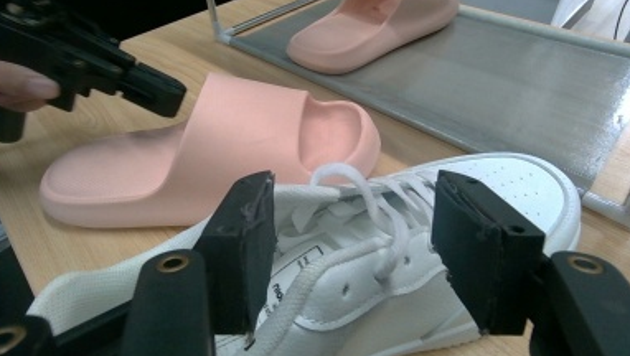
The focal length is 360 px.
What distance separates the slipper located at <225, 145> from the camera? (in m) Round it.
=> 0.22m
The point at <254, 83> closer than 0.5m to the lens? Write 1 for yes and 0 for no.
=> 1
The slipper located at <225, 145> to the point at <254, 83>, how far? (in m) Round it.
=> 0.07m
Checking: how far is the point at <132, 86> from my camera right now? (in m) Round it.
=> 0.26m
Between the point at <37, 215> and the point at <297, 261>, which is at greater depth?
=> the point at <37, 215>
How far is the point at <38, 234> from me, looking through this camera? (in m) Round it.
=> 0.27m
